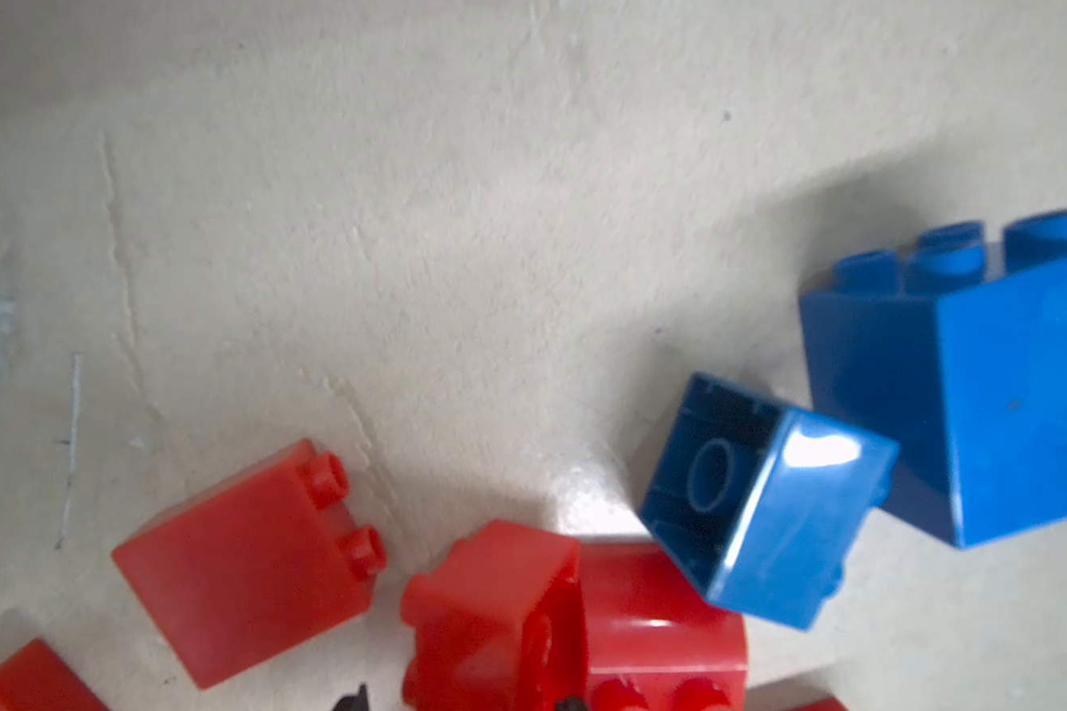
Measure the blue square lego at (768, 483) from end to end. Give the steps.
Real size: about 3.2 cm
Edge pixels: (725, 608), (796, 407)
Size in the image = sqrt((796 - 725)^2 + (608 - 407)^2) = 213 px
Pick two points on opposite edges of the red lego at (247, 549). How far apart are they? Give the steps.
Real size: about 3.3 cm
Edge pixels: (215, 487), (297, 644)
Size in the image = sqrt((297 - 215)^2 + (644 - 487)^2) = 177 px
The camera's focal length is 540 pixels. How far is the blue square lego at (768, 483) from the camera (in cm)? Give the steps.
Depth = focal length * real size / size in the image = 540 * 3.2 / 213 = 8.1 cm
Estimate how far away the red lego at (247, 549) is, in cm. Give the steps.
Depth = focal length * real size / size in the image = 540 * 3.3 / 177 = 10.1 cm
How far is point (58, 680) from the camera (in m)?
0.118
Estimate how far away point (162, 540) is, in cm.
9.9
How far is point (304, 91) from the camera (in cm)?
9.8
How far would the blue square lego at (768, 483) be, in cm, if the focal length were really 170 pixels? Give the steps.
Depth = focal length * real size / size in the image = 170 * 3.2 / 213 = 2.6 cm
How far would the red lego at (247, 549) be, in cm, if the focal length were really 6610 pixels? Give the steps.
Depth = focal length * real size / size in the image = 6610 * 3.3 / 177 = 123.2 cm
